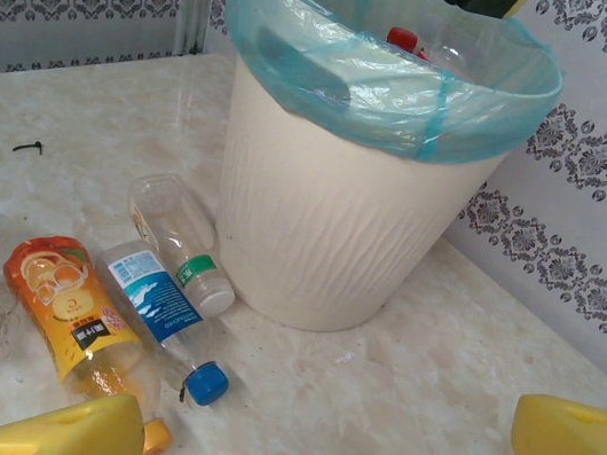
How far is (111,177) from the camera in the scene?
54.9 cm

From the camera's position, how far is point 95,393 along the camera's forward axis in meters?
0.319

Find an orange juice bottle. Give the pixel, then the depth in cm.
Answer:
(69, 311), 34.8 cm

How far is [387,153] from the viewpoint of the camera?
27.0 cm

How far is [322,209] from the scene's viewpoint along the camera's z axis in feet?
1.024

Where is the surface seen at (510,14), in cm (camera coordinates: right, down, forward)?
(14.6, -15.0, 31.4)

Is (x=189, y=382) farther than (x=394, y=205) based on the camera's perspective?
Yes

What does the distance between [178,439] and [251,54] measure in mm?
296

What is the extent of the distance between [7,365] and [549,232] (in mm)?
598

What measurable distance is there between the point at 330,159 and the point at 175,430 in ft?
0.828

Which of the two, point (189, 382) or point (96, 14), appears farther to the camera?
point (96, 14)

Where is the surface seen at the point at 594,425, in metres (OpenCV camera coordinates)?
(0.049, 0.033, 0.071)

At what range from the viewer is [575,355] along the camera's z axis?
560 mm

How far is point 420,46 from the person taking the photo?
0.457 metres

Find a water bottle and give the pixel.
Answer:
[156, 300]

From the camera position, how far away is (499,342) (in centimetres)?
53.9

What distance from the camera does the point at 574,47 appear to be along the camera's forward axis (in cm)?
48.4

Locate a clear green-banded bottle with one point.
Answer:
[183, 242]

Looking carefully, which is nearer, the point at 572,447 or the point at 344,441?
the point at 572,447

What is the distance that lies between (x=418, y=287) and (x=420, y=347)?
3.66 inches
